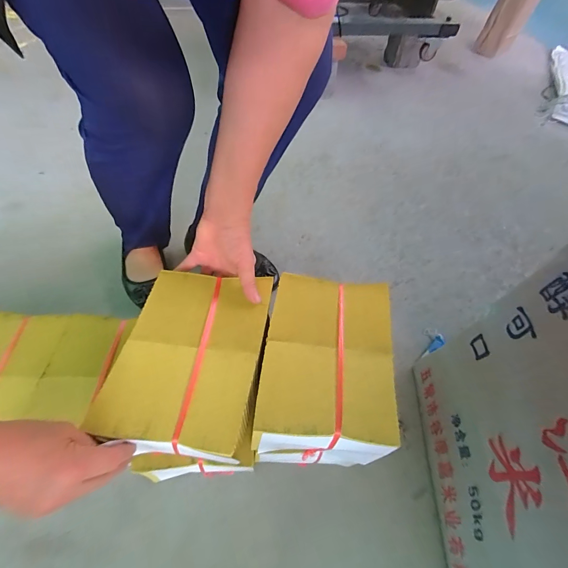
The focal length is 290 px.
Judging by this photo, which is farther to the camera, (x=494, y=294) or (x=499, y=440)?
(x=494, y=294)

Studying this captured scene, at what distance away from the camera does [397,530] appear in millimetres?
465

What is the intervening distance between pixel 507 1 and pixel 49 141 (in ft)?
6.490

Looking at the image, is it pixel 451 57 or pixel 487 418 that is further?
pixel 451 57

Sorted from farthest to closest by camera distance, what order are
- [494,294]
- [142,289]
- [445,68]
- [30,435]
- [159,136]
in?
[445,68] > [494,294] > [142,289] > [159,136] > [30,435]

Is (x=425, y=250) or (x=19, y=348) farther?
(x=425, y=250)

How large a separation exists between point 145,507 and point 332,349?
1.246 feet

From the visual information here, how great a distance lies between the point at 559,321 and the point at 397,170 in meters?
0.751

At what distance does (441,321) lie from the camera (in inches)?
26.35

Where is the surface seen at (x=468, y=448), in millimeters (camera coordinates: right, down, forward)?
(262, 233, 419)

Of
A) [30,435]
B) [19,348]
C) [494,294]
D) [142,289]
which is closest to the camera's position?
[30,435]

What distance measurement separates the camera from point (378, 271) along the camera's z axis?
0.745 meters

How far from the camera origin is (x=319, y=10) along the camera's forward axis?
0.821 feet

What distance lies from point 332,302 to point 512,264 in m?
0.651

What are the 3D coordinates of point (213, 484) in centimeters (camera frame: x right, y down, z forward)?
(-11.4, 32.3, 47.4)

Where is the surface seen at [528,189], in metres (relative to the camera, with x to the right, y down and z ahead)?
(0.790, -0.306, 0.951)

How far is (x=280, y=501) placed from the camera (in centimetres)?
48.3

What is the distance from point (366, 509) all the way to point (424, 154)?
1069 millimetres

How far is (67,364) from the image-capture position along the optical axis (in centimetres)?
45.5

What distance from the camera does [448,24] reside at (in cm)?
106.7

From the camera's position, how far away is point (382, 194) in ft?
2.983

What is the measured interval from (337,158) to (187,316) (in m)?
0.834

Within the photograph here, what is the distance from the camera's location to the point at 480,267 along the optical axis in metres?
0.760
